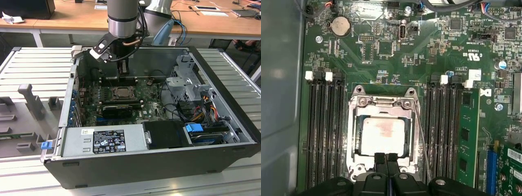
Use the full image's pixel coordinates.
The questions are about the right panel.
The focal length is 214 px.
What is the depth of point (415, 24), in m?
0.227
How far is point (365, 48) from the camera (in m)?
0.230
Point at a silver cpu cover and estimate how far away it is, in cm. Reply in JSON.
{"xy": [383, 103], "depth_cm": 22.2}
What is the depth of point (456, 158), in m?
0.219
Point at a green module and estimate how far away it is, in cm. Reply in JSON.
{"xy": [466, 136], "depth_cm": 20.4}
